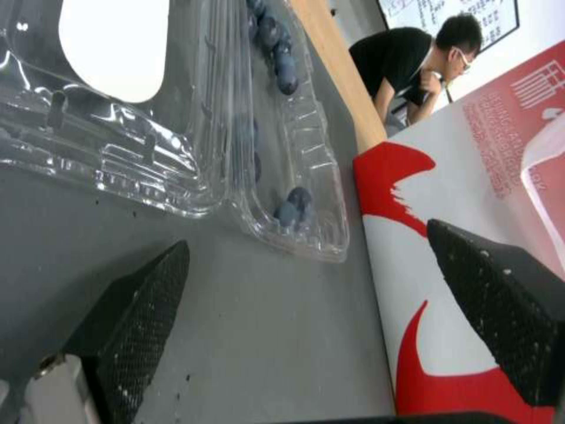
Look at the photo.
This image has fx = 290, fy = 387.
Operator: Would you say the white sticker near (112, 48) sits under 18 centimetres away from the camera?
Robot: Yep.
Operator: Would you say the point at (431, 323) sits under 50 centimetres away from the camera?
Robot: Yep.
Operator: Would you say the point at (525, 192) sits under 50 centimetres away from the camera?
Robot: Yep.
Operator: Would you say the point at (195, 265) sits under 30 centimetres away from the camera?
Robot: Yep.
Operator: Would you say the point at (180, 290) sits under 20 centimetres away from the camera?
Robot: Yep.
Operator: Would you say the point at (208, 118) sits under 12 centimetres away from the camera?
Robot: Nope.
